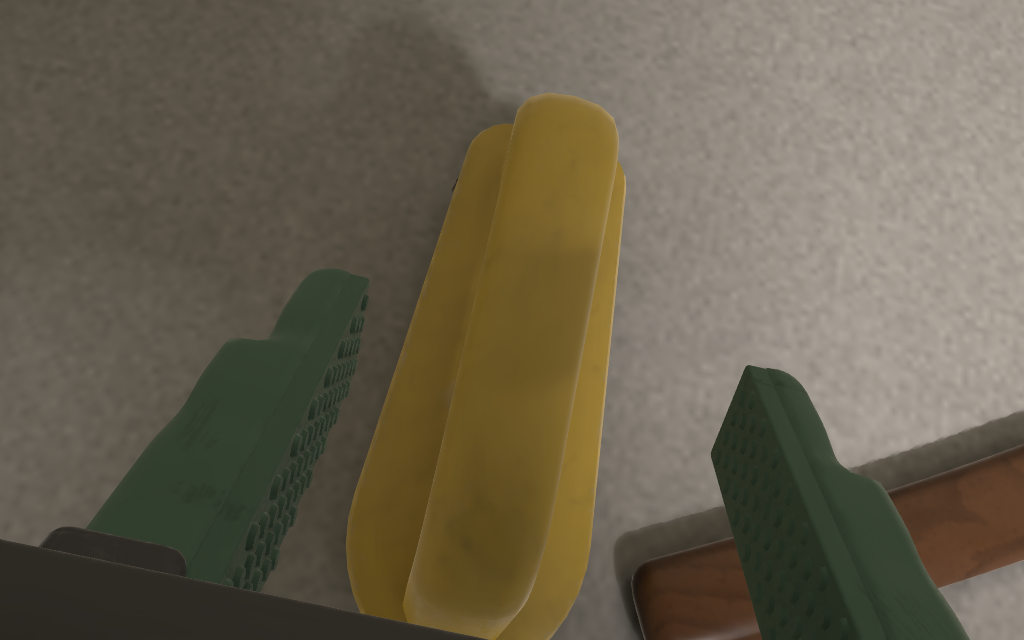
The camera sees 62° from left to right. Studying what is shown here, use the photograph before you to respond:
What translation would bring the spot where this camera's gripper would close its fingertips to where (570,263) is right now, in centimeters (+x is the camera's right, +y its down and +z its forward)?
(0.7, -2.1, 3.9)

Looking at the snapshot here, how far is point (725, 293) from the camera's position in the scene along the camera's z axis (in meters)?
0.29

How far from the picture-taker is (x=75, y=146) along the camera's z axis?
0.891ft

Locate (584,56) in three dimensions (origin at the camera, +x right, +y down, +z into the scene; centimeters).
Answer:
(2.6, -9.4, 30.6)

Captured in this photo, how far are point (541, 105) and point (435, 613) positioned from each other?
0.12m

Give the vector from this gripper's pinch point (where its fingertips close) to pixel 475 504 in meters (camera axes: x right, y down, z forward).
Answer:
(-0.014, 0.029, 0.021)

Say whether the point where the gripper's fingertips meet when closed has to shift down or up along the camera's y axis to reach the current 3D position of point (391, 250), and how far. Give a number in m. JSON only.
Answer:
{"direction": "up", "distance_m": 0.031}

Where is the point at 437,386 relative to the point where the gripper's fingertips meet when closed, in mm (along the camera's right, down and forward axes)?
(-26, 9, 75)

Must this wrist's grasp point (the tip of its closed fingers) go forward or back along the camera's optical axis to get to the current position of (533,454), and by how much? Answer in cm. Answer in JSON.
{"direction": "forward", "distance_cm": 2.5}

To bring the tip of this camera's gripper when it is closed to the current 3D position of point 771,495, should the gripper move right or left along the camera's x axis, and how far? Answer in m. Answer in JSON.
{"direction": "right", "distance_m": 0.031}

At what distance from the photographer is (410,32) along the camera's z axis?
0.983 ft

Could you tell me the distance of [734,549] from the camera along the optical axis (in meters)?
0.25

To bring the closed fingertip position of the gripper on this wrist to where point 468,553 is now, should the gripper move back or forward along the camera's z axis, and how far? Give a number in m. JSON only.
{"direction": "forward", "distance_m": 0.022}

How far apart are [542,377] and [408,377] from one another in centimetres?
5.6

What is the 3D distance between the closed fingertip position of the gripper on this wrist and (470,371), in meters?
0.03

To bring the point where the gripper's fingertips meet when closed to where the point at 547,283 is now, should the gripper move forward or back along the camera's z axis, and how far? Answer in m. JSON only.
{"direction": "forward", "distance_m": 0.036}

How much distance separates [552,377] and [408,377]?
5.7 cm

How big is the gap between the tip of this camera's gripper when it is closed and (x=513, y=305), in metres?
0.04

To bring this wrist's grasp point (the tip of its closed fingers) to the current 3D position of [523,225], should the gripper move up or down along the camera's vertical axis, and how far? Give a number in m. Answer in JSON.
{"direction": "up", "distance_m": 0.030}

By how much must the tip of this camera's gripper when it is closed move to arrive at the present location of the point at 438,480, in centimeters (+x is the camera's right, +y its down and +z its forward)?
(-2.1, 2.5, 2.6)
